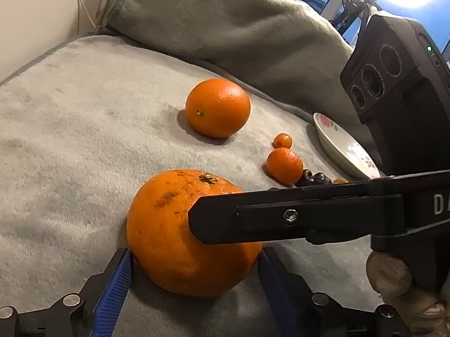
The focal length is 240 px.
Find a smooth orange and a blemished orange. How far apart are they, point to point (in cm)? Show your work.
Smooth orange: pixel (218, 107), depth ≈ 22.0 cm
Blemished orange: pixel (188, 235), depth ≈ 9.9 cm
Difference in the image plane ≈ 9.9 cm
Depth difference = 22.0 - 9.9 = 12.1 cm
Straight-line distance = sqrt(difference in the image plane^2 + depth difference^2) = sqrt(9.9^2 + 12.1^2) = 15.6 cm
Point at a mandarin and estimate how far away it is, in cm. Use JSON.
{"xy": [284, 166], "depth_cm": 23.1}
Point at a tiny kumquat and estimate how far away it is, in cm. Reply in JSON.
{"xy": [283, 141], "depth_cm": 29.0}
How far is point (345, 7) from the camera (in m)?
0.341
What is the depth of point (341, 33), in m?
0.444
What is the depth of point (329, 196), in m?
0.066
